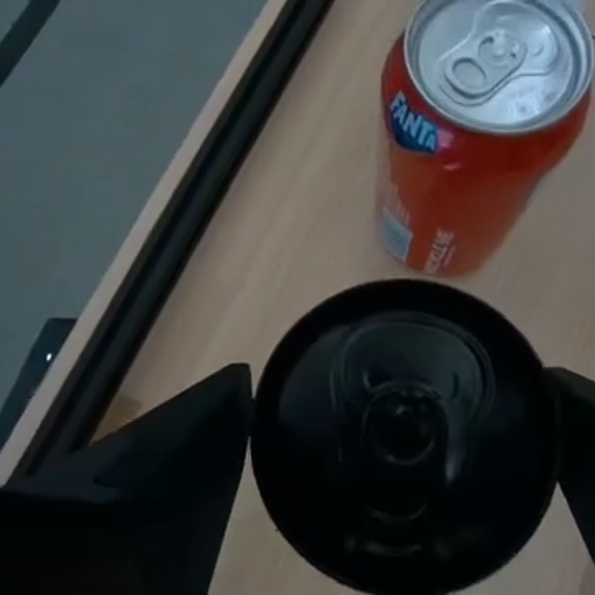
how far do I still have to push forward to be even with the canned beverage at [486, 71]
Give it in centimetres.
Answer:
About 6.6 cm.
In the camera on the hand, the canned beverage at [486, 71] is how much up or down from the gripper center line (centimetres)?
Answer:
6.5 cm up.
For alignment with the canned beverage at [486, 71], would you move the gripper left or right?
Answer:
Right.
